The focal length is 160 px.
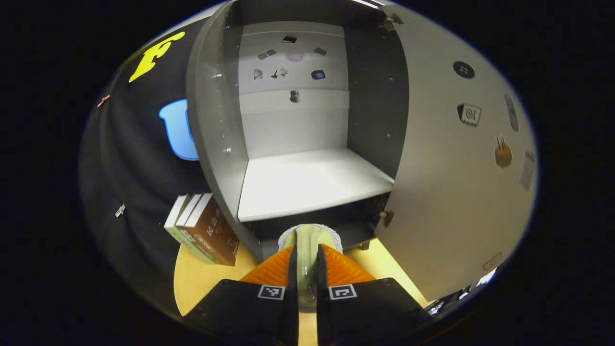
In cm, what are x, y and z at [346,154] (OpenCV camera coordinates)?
(12.9, -7.6, 48.9)

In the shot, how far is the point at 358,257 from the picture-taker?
43.5 cm

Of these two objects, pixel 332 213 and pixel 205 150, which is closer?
pixel 205 150

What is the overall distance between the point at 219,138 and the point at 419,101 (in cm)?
35.9

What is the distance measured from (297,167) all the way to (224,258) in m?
0.405

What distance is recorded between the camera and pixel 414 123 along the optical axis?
22.3 centimetres

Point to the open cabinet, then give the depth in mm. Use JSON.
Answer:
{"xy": [307, 182], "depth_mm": 336}

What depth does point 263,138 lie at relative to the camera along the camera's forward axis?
46.4 centimetres

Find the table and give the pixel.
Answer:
[202, 281]

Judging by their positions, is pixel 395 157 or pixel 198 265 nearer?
pixel 395 157

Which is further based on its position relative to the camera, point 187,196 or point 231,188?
point 187,196

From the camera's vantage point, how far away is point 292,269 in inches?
3.61

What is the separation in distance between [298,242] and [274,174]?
26.7 centimetres

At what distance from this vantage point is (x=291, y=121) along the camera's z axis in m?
0.459

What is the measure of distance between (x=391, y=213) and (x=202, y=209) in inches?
19.46

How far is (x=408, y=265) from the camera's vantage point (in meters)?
0.245

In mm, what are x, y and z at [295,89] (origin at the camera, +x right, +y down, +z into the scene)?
(-36, -301, 408)

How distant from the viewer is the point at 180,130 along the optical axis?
0.418 m

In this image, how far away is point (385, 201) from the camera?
1.192 ft
